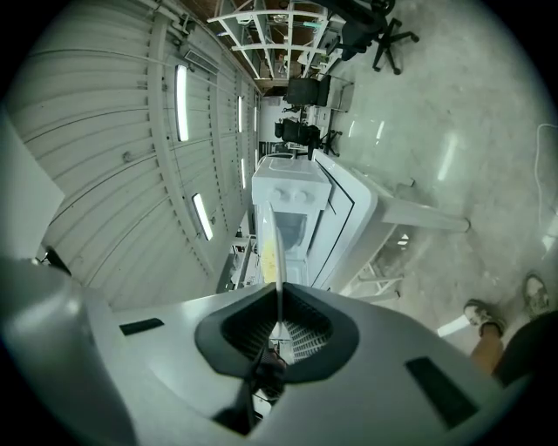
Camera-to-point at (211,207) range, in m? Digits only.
3.54
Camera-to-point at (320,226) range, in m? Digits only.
0.51
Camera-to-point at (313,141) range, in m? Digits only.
2.18
